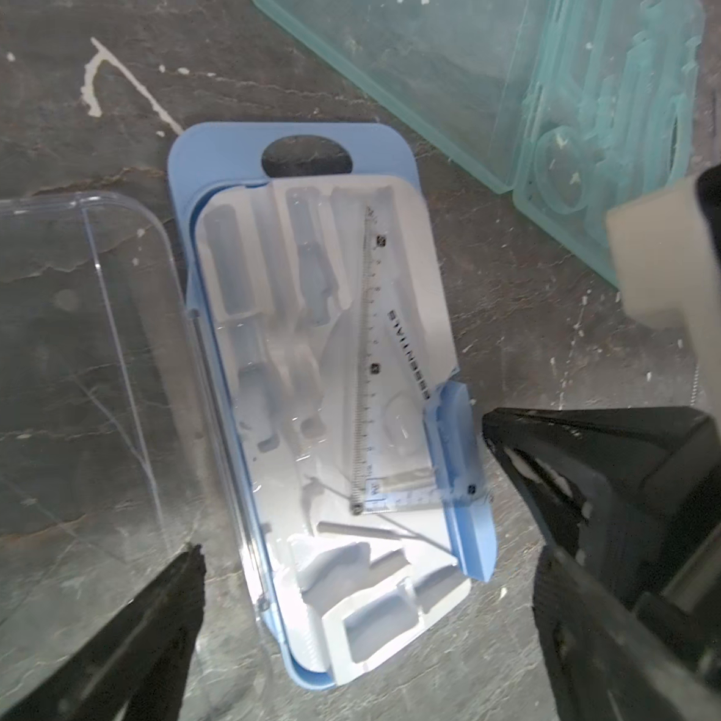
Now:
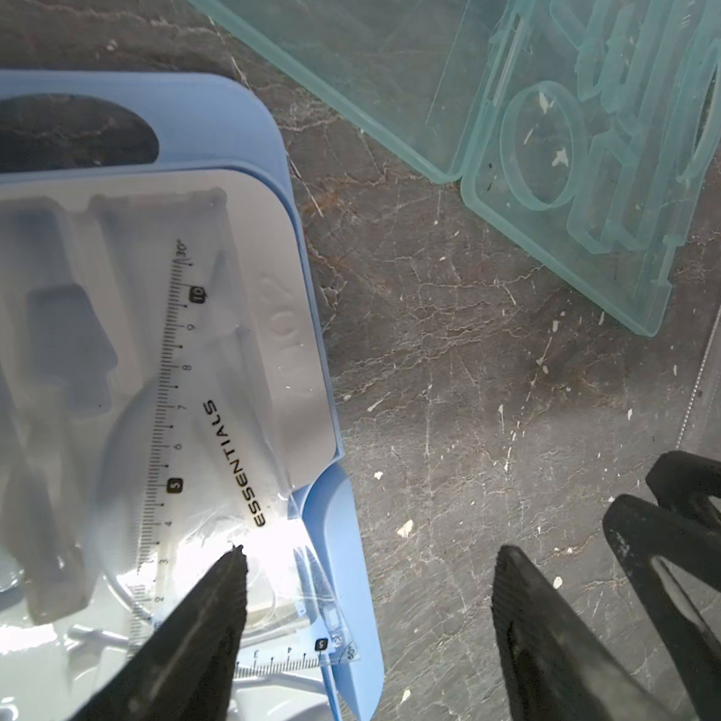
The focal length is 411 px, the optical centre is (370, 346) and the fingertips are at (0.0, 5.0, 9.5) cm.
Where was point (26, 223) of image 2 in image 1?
[297, 205]
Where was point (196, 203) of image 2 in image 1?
[379, 195]
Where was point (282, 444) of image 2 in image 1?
[427, 353]
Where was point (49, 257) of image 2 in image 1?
[309, 223]
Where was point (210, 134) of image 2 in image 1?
[379, 156]
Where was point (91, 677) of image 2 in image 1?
[315, 508]
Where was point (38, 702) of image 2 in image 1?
[286, 520]
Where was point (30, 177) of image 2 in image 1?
[303, 178]
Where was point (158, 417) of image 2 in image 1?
[362, 322]
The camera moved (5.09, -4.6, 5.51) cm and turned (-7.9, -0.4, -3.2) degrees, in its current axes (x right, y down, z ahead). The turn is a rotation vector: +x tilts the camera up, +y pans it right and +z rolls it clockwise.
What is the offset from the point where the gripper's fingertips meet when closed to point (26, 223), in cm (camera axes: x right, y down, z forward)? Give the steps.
In image 1: (297, 205)
Lens distortion: small
With the camera's turn undone = (297, 205) rotated by (7.9, 0.4, 3.2) degrees = (306, 134)
Disparity in x = 306 − 26 = 280 px
Pixels from centre = 306 − 370 = -64 px
Depth = (focal length × move right − pixels from centre × move ahead) / disparity = (411 × 5.09 − (-64) × 5.51) / 280 = (2091.99 − (-352.64)) / 280 = 2444.63 / 280 = 8.7 cm
Right of the camera ≈ -7.3 cm
Down from the camera ≈ -2.4 cm
From the fingertips = (right, down, depth) − fingertips = (-7.3, -2.4, 8.7) − (0.0, 5.0, 9.5) = (-7.3, -7.4, -0.8) cm
Between the fingers? no
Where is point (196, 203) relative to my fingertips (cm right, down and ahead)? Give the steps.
In image 1: (379, 195)
Lens distortion: small
With the camera's turn undone = (379, 195) rotated by (7.9, 0.4, 3.2) degrees = (393, 128)
Disparity in x = 393 − 196 = 197 px
Pixels from centre = 393 − 370 = 23 px
Depth = (focal length × move right − pixels from centre × move ahead) / disparity = (411 × 5.09 − 23 × 5.51) / 197 = (2091.99 − 126.73) / 197 = 1965.26 / 197 = 10.0 cm
Right of the camera ≈ -4.2 cm
Down from the camera ≈ -3.2 cm
From the fingertips = (right, down, depth) − fingertips = (-4.2, -3.2, 10.0) − (0.0, 5.0, 9.5) = (-4.2, -8.2, 0.5) cm
Between the fingers? no
